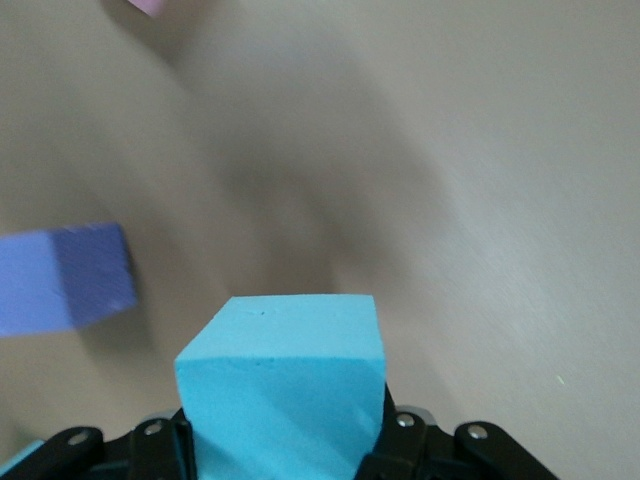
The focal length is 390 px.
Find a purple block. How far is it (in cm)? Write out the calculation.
Location: (65, 277)
Edges: (56, 229), (69, 328)
Apparent size = √((69 - 56)² + (328 - 229)²) = 100 px
Physical size ≈ 5.7 cm
Distance from the camera = focal length · physical size / apparent size = 390 · 5.7 / 100 = 22.2 cm
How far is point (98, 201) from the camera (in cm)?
27.1
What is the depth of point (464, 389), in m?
0.236
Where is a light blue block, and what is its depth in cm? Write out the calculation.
Location: (281, 379)
Edges: (178, 387), (383, 387)
Apparent size = 383 - 178 = 205 px
Physical size ≈ 5.8 cm
Distance from the camera = focal length · physical size / apparent size = 390 · 5.8 / 205 = 11.0 cm
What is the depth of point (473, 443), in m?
0.101
